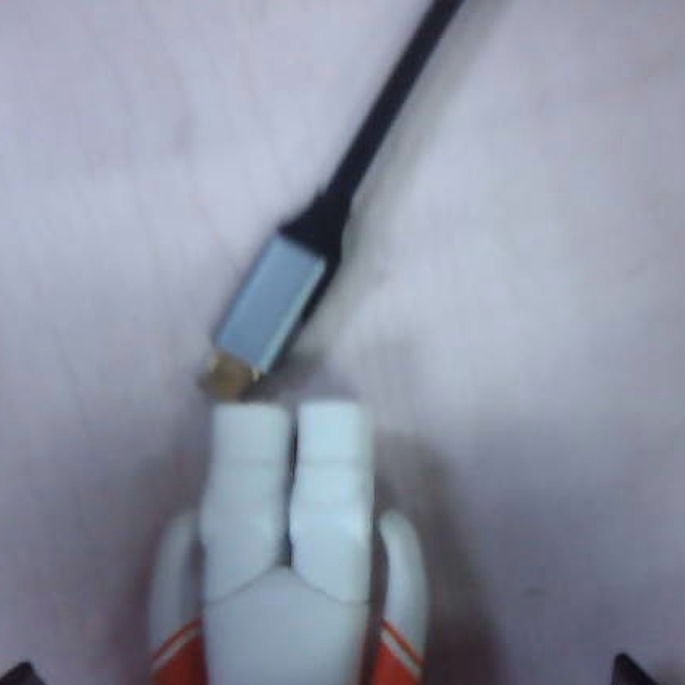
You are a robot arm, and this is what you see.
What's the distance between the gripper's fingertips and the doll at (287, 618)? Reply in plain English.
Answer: Measured at the fingertips, my distance to the doll at (287, 618) is 9 millimeters.
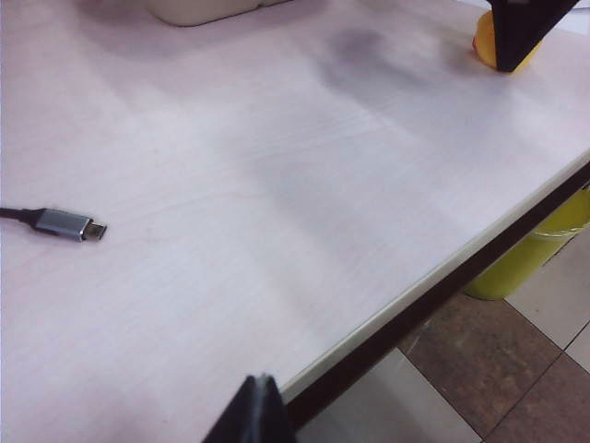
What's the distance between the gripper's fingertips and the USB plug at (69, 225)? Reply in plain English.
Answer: Measured at the fingertips, my distance to the USB plug at (69, 225) is 134 millimeters.
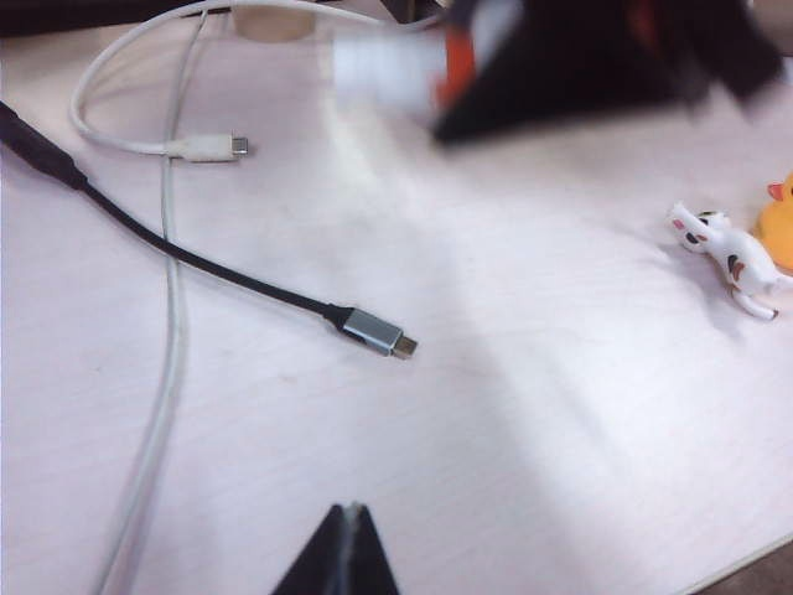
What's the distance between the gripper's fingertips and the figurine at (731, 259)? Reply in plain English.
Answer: Measured at the fingertips, my distance to the figurine at (731, 259) is 201 millimeters.
